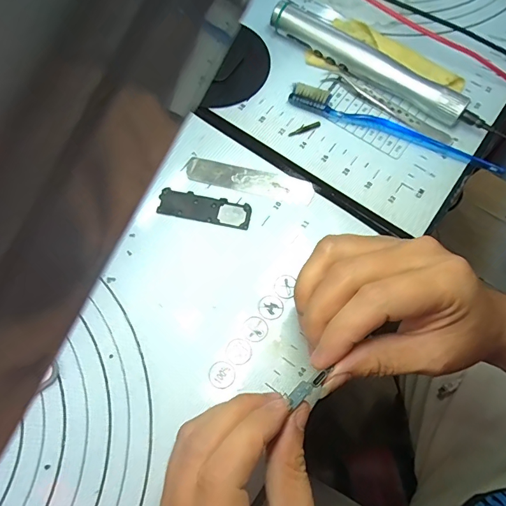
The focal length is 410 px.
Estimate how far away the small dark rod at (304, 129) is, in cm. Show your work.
Opposite edges: (288, 135), (320, 123)
True size parallel to the image plane: about 2.7 cm
Size in the image = sqrt((320 - 288)^2 + (135 - 123)^2) = 34 px
Depth = focal length * true size / size in the image = 410 * 2.7 / 34 = 32.6 cm
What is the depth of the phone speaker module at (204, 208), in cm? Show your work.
Opposite edges: (159, 199), (250, 217)
True size parallel to the image plane: about 6.7 cm
Size in the image = sqrt((250 - 159)^2 + (217 - 199)^2) = 93 px
Depth = focal length * true size / size in the image = 410 * 6.7 / 93 = 29.5 cm
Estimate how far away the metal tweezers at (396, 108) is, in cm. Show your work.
Opposite edges: (331, 72), (450, 143)
True size parallel to the image plane: about 11.1 cm
Size in the image = sqrt((450 - 331)^2 + (143 - 72)^2) = 139 px
Depth = focal length * true size / size in the image = 410 * 11.1 / 139 = 32.7 cm
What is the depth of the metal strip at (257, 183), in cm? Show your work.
Opposite edges: (184, 169), (313, 193)
True size parallel to the image plane: about 9.8 cm
Size in the image = sqrt((313 - 184)^2 + (193 - 169)^2) = 131 px
Depth = focal length * true size / size in the image = 410 * 9.8 / 131 = 30.7 cm
